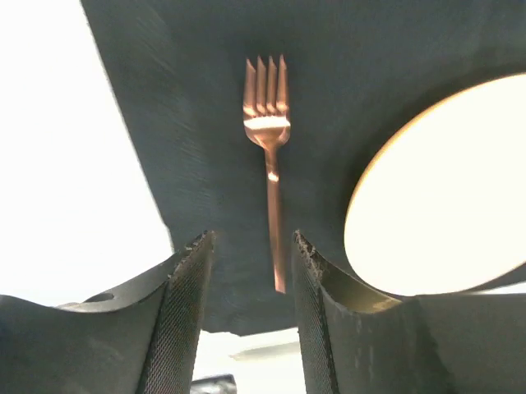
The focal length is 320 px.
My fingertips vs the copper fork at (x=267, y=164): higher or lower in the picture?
In the picture, the fingertips appear lower than the copper fork at (x=267, y=164).
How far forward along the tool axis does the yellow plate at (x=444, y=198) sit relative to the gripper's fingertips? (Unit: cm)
Something like 9.0 centimeters.
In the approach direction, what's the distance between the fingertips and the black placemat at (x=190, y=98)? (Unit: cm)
9.9 centimeters or so.
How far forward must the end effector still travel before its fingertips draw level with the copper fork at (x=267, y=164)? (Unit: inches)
About 3.3 inches along the axis.
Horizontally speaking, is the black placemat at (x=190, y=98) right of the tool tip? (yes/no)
No.
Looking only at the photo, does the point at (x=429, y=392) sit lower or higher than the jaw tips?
In the photo, the point at (x=429, y=392) appears lower than the jaw tips.
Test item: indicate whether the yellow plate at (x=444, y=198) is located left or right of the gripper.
Right!
